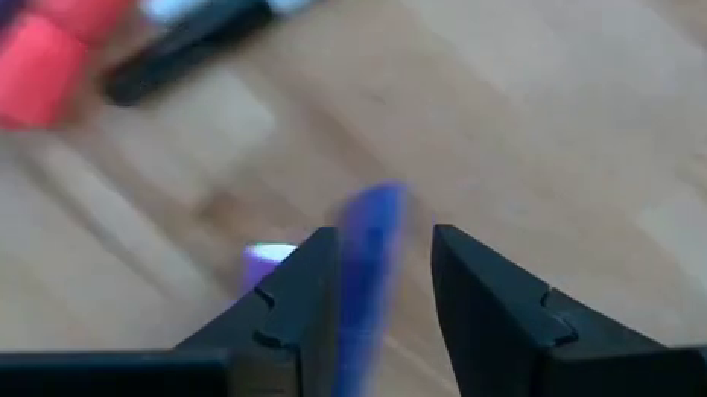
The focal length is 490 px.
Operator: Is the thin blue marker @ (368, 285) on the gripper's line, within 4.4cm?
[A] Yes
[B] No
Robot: A
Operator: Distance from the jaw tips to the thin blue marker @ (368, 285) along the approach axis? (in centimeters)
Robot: 1.3cm
